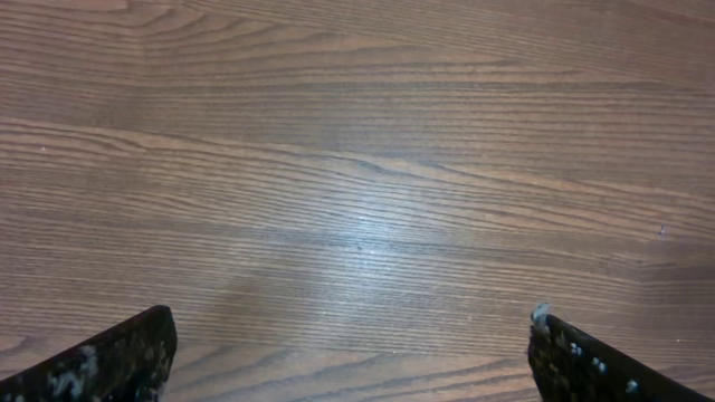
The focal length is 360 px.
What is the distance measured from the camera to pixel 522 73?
0.363 metres

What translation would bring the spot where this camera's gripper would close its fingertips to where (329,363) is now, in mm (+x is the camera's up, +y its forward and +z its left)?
(-90, 182, 22)

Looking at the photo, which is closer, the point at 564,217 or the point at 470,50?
the point at 564,217

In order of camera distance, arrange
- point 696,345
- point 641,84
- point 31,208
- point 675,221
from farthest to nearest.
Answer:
point 641,84 → point 675,221 → point 696,345 → point 31,208

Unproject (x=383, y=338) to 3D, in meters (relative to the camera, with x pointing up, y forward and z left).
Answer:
(-0.109, 0.287, -0.020)

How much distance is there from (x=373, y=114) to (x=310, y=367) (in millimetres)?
219

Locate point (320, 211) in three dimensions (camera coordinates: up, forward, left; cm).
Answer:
(-0.8, 30.3, 3.2)

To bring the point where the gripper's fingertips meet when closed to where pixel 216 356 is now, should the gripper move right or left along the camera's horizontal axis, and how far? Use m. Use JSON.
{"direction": "left", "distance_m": 0.105}

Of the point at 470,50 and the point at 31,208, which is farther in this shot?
the point at 470,50

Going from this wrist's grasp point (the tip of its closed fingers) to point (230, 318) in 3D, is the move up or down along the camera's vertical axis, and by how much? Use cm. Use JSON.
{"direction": "down", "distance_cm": 5.5}

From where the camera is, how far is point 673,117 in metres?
0.376

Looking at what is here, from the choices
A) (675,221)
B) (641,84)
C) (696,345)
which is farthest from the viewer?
(641,84)

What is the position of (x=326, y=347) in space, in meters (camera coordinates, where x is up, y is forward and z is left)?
(-0.113, 0.280, 0.025)

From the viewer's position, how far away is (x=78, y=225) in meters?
0.275

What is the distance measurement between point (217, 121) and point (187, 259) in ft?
0.386

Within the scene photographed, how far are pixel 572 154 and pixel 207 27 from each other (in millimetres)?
363

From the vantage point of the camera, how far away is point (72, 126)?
0.954ft

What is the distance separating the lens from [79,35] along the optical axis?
1.014 feet

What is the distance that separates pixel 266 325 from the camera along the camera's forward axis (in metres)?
0.277

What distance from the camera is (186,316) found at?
271mm

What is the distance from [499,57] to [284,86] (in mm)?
216

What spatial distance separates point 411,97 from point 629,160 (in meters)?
0.227

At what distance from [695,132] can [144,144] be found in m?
0.534

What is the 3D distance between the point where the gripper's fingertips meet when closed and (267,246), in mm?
208

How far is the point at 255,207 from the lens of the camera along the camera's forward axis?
296mm

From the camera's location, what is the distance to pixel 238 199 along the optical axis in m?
0.296

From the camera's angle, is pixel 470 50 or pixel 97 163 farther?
pixel 470 50
